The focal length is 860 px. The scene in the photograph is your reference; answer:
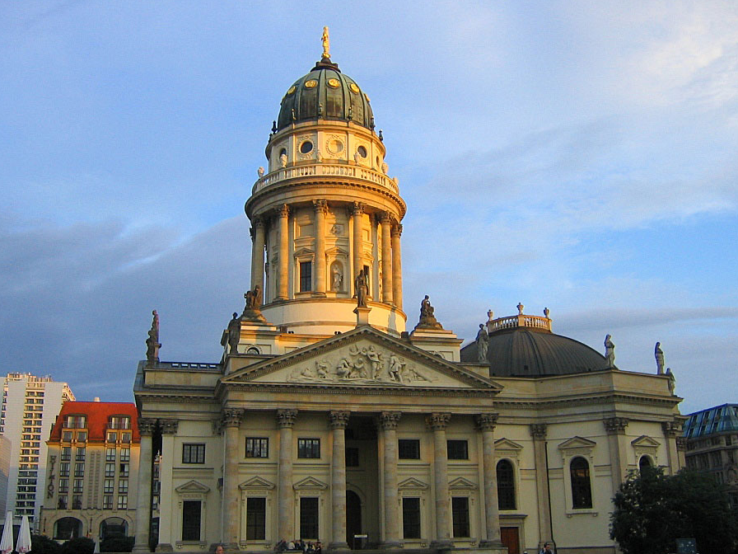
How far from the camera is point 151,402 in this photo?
5438 cm

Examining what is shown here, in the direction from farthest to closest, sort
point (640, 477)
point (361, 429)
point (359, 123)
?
1. point (359, 123)
2. point (361, 429)
3. point (640, 477)

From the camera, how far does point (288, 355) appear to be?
52738mm

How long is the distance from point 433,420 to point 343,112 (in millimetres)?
27930

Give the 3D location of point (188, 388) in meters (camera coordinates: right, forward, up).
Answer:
(-11.66, 55.38, -7.19)

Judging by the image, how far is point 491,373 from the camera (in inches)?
2525

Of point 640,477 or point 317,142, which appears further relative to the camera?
point 317,142

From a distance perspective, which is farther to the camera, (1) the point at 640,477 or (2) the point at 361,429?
(2) the point at 361,429

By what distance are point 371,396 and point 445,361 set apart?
5.24 meters

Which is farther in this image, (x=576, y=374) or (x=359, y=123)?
(x=359, y=123)

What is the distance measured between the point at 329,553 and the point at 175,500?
34.3ft

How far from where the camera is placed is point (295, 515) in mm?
52455

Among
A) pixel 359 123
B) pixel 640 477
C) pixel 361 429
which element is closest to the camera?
pixel 640 477

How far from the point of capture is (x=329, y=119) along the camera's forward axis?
69.3 meters

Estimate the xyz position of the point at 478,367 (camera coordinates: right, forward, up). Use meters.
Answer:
(7.23, 57.27, -5.98)

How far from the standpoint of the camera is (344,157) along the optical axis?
2691 inches

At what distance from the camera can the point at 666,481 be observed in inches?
1833

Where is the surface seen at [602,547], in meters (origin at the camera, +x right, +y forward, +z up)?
(14.88, 55.16, -17.25)

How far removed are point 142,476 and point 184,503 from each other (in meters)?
3.18

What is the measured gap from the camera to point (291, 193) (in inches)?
2603

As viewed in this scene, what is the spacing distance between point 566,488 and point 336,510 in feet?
53.4

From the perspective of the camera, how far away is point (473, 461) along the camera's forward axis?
56.1 m

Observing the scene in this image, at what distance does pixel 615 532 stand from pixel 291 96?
42.8 meters
